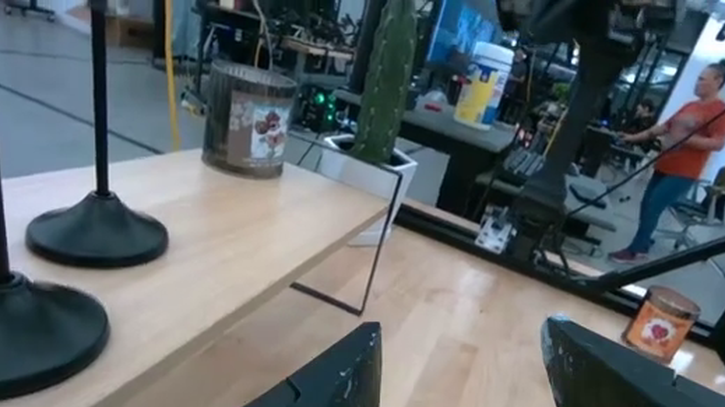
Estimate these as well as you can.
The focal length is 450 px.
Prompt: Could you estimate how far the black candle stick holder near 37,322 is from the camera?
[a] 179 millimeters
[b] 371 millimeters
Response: [a] 179 millimeters

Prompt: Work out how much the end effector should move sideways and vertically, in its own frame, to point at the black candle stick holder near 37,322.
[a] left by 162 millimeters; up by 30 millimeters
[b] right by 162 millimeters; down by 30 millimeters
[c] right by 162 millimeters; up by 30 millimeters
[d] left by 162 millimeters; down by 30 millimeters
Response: [d] left by 162 millimeters; down by 30 millimeters

